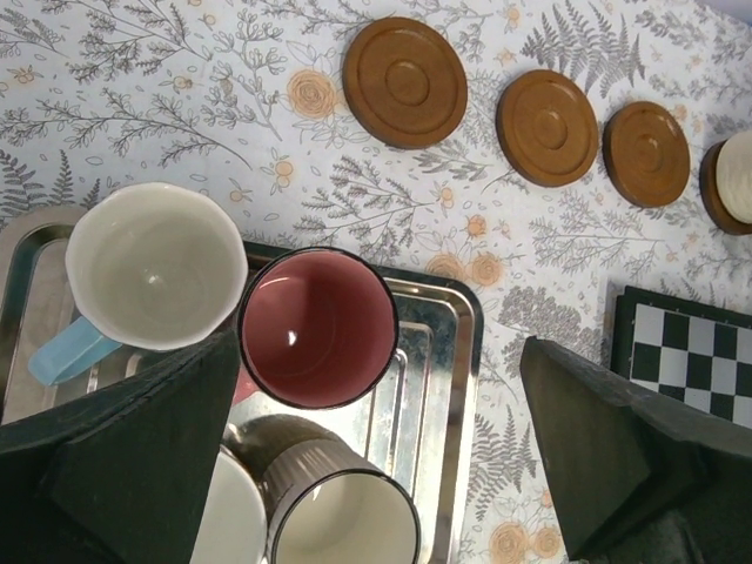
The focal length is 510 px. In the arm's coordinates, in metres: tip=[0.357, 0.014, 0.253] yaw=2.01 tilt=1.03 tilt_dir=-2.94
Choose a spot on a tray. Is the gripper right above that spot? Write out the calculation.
Tray: pixel (437, 364)
Going straight down, the gripper lands at: (266, 348)
Offset right in the picture ≈ 0.139 m
Offset up in the picture ≈ -0.014 m
Picture right, in the arm's axes = (cos(yaw), sin(yaw)) = (cos(2.01), sin(2.01)) = (-0.425, 0.905)
Picture up, in the arm's axes = (-sin(yaw), cos(yaw)) = (-0.905, -0.425)
Move = offset right × picture right + offset up × picture up = 0.139 × (-0.425, 0.905) + (-0.014) × (-0.905, -0.425) = (-0.046, 0.132) m
New position = tip + move = (0.357, 0.014) + (-0.046, 0.132) = (0.311, 0.146) m
Length of the move = √((-0.046)² + 0.132²) = 0.140 m
Lined up (within 0.02 m)? 0.140 ≥ 0.02, so no
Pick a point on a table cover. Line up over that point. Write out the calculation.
Table cover: pixel (181, 106)
Going straight down, the gripper lands at: (266, 348)
Offset right in the picture ≈ -0.067 m
Offset up in the picture ≈ 0.172 m
Picture right, in the arm's axes = (cos(yaw), sin(yaw)) = (cos(2.01), sin(2.01)) = (-0.425, 0.905)
Picture up, in the arm's axes = (-sin(yaw), cos(yaw)) = (-0.905, -0.425)
Move = offset right × picture right + offset up × picture up = -0.067 × (-0.425, 0.905) + 0.172 × (-0.905, -0.425) = (-0.127, -0.134) m
New position = tip + move = (0.357, 0.014) + (-0.127, -0.134) = (0.230, -0.120) m
Length of the move = √((-0.127)² + (-0.134)²) = 0.185 m
Lined up to begin with (within 0.02 m)? 0.185 ≥ 0.02, so no
